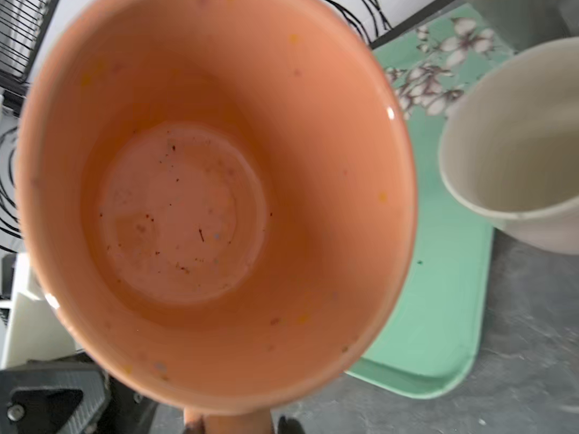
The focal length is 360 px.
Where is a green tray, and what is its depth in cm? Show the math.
Pixel: (434, 304)
Edges: (412, 397), (447, 9)
Size in the image = √((447 - 412)² + (397 - 9)²) = 390 px
Real size ≈ 31.2 cm
Distance = focal length · real size / size in the image = 360 · 31.2 / 390 = 28.8 cm
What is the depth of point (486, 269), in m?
0.238
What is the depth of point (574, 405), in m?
0.201
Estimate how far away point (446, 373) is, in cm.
25.2
